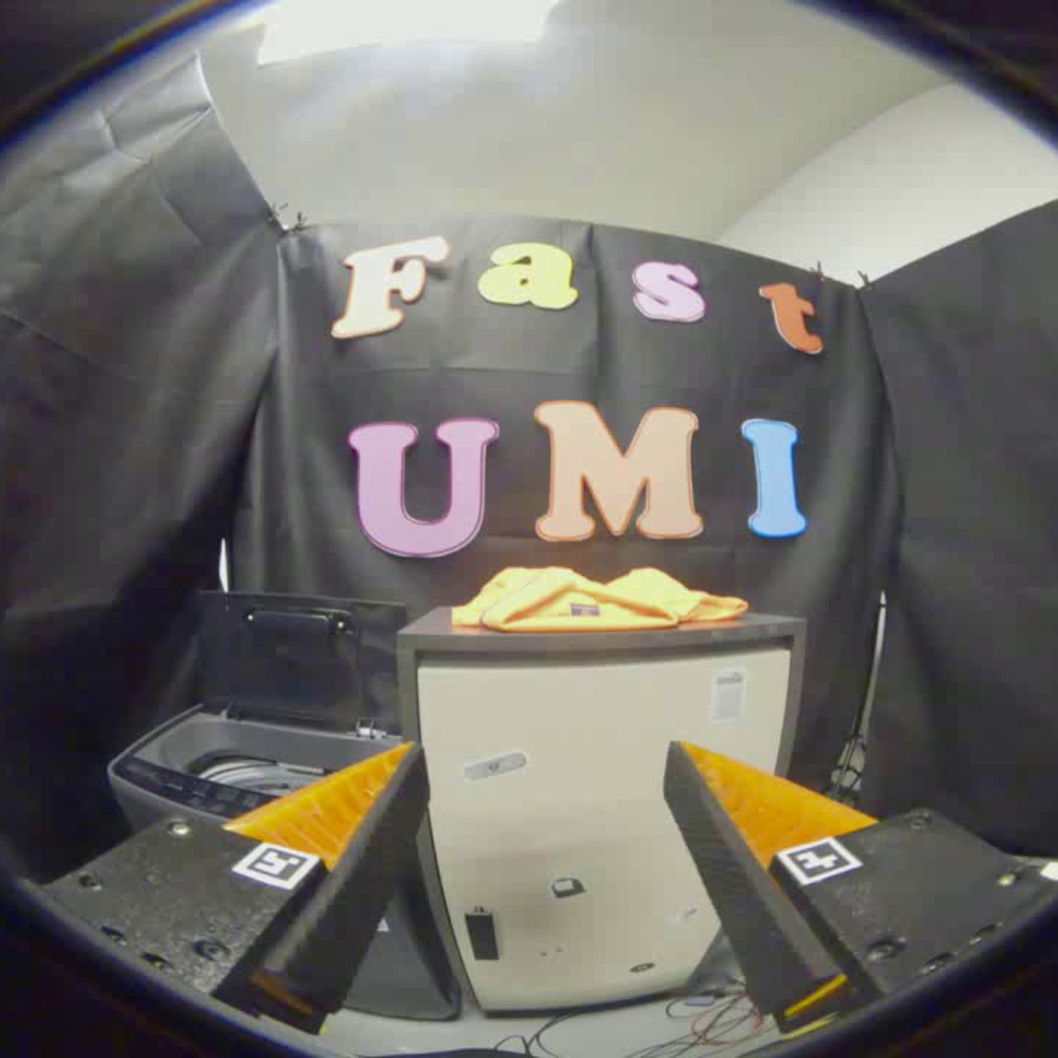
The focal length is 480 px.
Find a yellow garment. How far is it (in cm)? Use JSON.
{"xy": [537, 600], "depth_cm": 41.9}
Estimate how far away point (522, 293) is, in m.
0.919
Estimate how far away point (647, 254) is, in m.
0.963
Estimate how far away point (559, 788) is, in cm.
37.5
